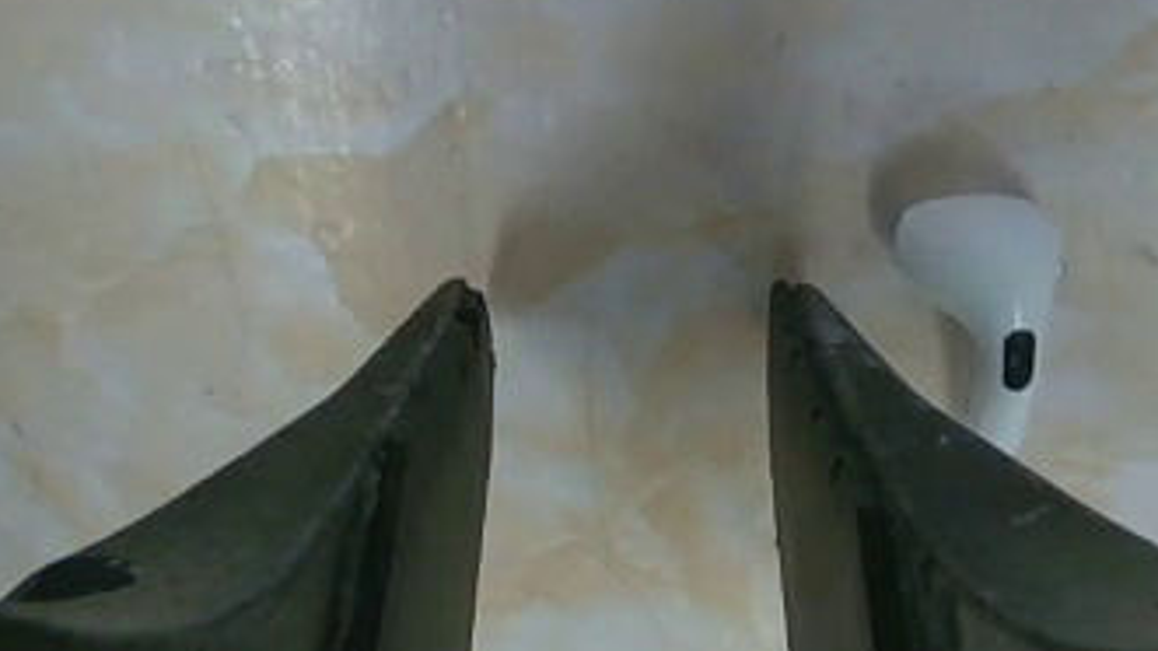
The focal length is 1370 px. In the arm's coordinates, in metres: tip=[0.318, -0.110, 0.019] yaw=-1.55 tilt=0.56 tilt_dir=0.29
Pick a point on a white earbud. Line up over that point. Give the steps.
White earbud: pixel (981, 257)
Spot straight below the gripper: (639, 302)
Gap right in the image ≈ 0.036 m
Gap up in the image ≈ 0.009 m
Image right, in the arm's axes = (cos(yaw), sin(yaw)) = (cos(-1.55), sin(-1.55)) = (0.021, -1.000)
Image up, in the arm's axes = (-sin(yaw), cos(yaw)) = (1.000, 0.021)
Move = gap right · image right + gap up · image up = 0.036 · (0.021, -1.000) + 0.009 · (1.000, 0.021) = (0.010, -0.036) m
New position = tip + move = (0.318, -0.110) + (0.010, -0.036) = (0.328, -0.146) m
Distance to move = √(0.010² + (-0.036)²) = 0.037 m
Lined up before the move (within 0.02 m)? 0.037 ≥ 0.02, so no
